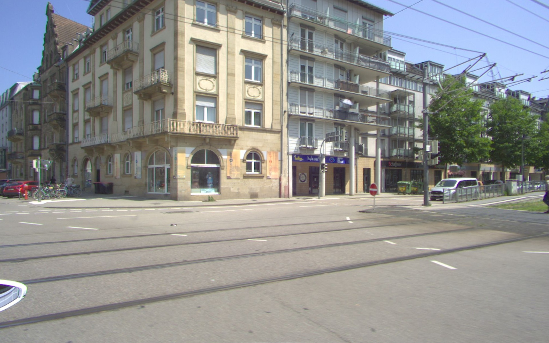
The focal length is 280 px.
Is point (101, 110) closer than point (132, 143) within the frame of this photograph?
No

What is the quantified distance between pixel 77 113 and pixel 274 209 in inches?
1183

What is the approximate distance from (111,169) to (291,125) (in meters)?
18.4

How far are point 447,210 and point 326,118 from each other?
1401cm

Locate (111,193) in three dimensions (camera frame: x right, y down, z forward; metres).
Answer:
(-15.23, 1.52, 26.08)

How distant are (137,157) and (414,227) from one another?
22309mm

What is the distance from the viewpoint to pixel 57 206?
1743cm

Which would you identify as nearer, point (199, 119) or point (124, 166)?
point (199, 119)

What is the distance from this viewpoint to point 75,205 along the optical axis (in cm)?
1733

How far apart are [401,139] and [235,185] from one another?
2593 centimetres

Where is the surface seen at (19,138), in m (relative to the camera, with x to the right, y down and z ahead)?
(-42.59, -6.17, 46.81)

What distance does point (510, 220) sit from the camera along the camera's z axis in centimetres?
1108

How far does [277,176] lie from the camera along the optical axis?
944 inches

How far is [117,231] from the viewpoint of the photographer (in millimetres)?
8065

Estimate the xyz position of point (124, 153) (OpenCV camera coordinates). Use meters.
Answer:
(-13.60, -1.98, 25.36)

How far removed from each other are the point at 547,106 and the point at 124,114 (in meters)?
79.3

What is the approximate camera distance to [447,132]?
107ft

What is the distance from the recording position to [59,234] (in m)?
7.71

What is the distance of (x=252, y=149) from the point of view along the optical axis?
75.4 feet

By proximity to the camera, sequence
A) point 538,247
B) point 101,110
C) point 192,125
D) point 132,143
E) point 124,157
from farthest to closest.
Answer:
point 101,110, point 124,157, point 132,143, point 192,125, point 538,247

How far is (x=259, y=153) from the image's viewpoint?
76.3 ft

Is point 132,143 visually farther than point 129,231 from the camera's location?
Yes

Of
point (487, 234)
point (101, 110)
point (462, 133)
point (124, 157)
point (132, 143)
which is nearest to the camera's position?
point (487, 234)
